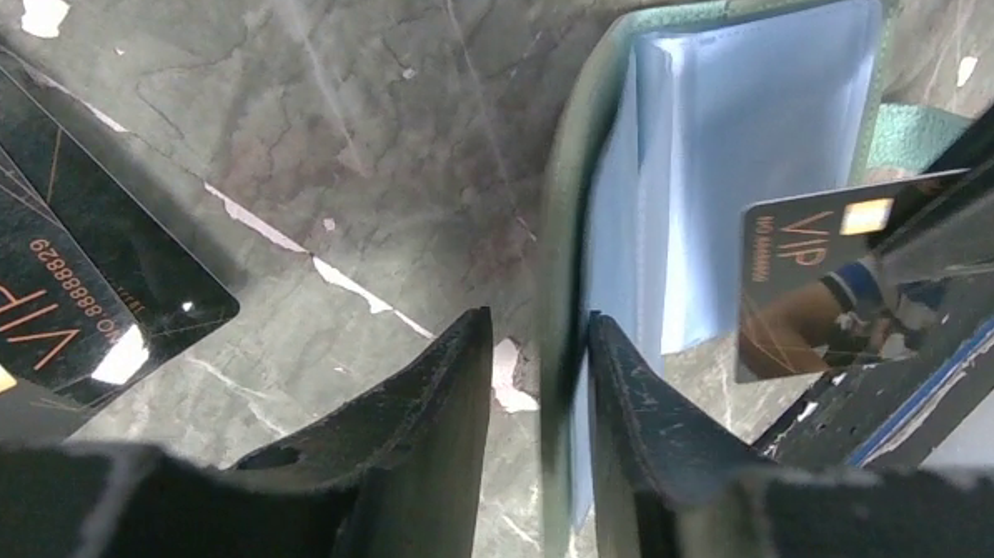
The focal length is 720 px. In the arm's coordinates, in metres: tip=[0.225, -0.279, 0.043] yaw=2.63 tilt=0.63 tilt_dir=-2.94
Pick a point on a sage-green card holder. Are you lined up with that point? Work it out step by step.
Sage-green card holder: at (748, 122)
Going straight down, the gripper lands at: (477, 255)
Gap right in the picture ~ 0.072 m
Gap up in the picture ~ 0.025 m
Picture right, in the arm's axes = (cos(yaw), sin(yaw)) = (cos(2.63), sin(2.63)) = (-0.872, 0.490)
Picture up, in the arm's axes = (-sin(yaw), cos(yaw)) = (-0.490, -0.872)
Move = gap right * picture right + gap up * picture up = 0.072 * (-0.872, 0.490) + 0.025 * (-0.490, -0.872) = (-0.075, 0.013) m
New position = tip + move = (0.225, -0.279) + (-0.075, 0.013) = (0.150, -0.266) m
Distance to move = sqrt((-0.075)**2 + 0.013**2) = 0.076 m
Lined up (within 0.02 m)? 0.076 >= 0.02, so no
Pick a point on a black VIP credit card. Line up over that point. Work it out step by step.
Black VIP credit card: at (806, 280)
Going straight down, the gripper lands at: (477, 255)
Gap right in the picture ~ 0.061 m
Gap up in the picture ~ 0.001 m
Picture right, in the arm's axes = (cos(yaw), sin(yaw)) = (cos(2.63), sin(2.63)) = (-0.872, 0.490)
Picture up, in the arm's axes = (-sin(yaw), cos(yaw)) = (-0.490, -0.872)
Move = gap right * picture right + gap up * picture up = 0.061 * (-0.872, 0.490) + 0.001 * (-0.490, -0.872) = (-0.054, 0.029) m
New position = tip + move = (0.225, -0.279) + (-0.054, 0.029) = (0.171, -0.250) m
Distance to move = sqrt((-0.054)**2 + 0.029**2) = 0.061 m
Lined up already (within 0.02 m)? 0.061 >= 0.02, so no
